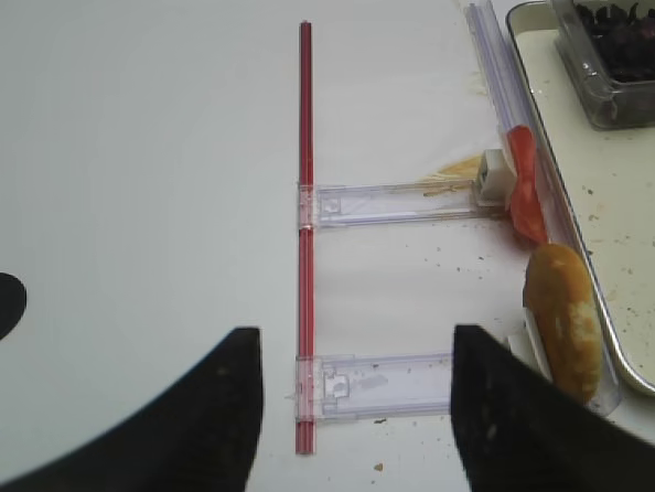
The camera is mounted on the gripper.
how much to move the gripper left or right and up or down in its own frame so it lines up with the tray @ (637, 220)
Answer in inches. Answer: Aligning the claw with the tray @ (637, 220) in the gripper frame takes 8.1 inches to the right and 2.3 inches down.
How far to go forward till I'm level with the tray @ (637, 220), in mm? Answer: About 263 millimeters.
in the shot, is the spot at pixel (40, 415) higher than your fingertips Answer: No.
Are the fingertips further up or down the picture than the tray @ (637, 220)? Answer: In the picture, the fingertips appear further down.
